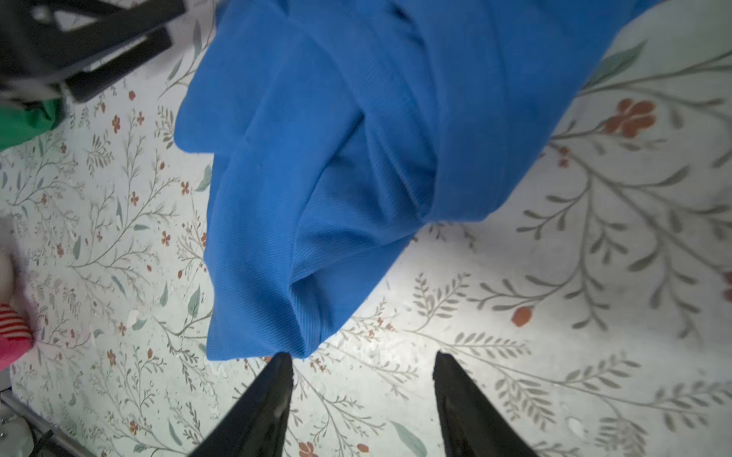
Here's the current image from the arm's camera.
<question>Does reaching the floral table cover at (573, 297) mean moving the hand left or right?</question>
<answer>Right, as far as I can tell.</answer>
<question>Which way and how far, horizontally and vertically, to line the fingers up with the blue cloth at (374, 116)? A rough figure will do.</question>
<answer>The move is 0.01 m to the right and 0.08 m up.</answer>
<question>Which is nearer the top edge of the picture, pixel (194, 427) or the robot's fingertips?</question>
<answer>The robot's fingertips are nearer the top of the picture than pixel (194, 427).</answer>
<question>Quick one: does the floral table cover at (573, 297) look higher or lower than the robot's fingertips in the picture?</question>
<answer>The floral table cover at (573, 297) is higher in the picture.</answer>
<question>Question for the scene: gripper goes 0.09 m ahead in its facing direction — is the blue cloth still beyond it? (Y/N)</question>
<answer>N.</answer>
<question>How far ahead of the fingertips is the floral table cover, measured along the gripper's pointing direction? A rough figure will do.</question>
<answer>That'd be 0.03 m.</answer>
